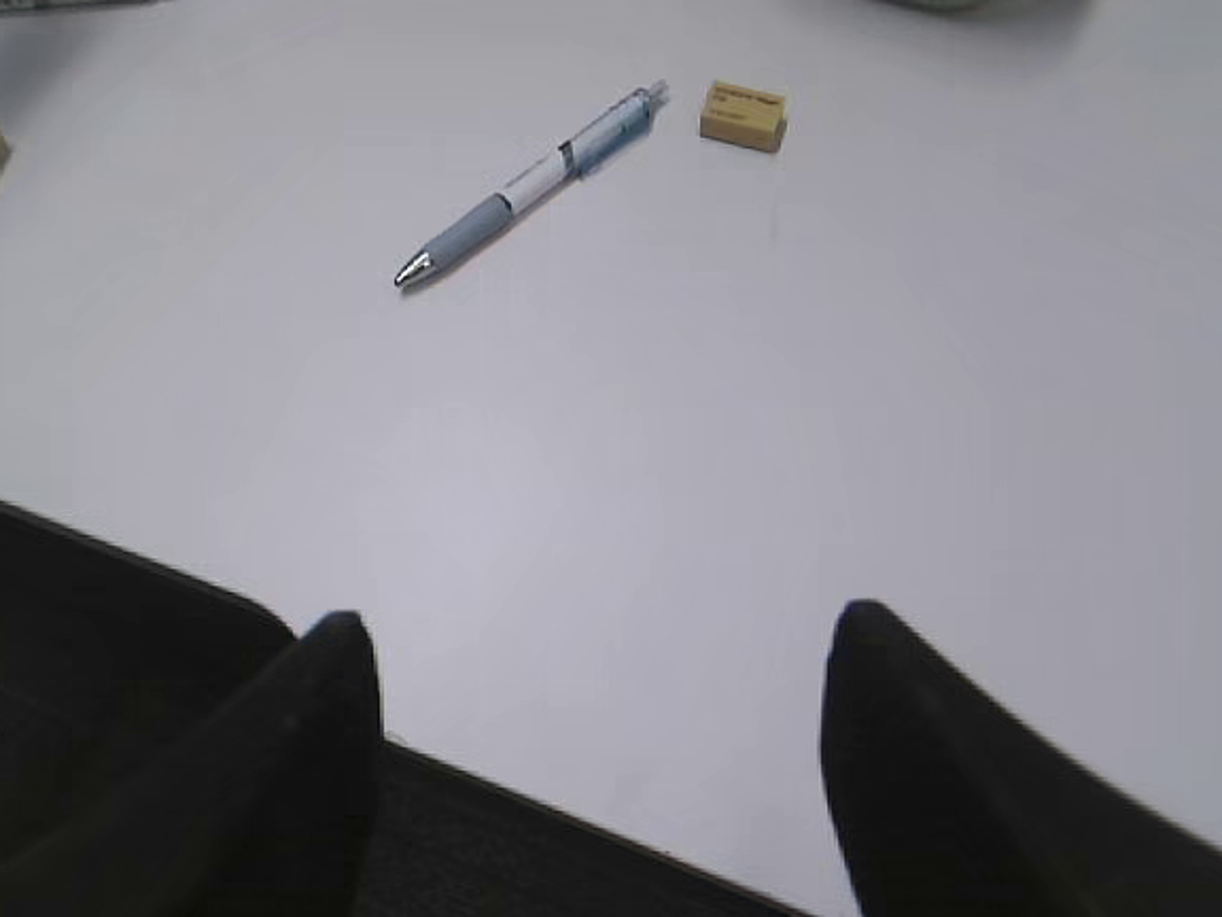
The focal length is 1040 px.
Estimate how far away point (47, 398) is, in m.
0.368
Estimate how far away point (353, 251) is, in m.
0.400
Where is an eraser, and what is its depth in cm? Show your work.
Pixel: (749, 117)
Endpoints: (705, 107), (785, 127)
Size in pixels = √((785 - 705)² + (127 - 107)²) = 82 px
Real size ≈ 3.4 cm
Depth = focal length × real size / size in pixels = 1040 × 3.4 / 82 = 43.1 cm
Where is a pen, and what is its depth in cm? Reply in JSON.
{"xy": [626, 117], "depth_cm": 42.6}
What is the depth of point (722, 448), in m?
0.366
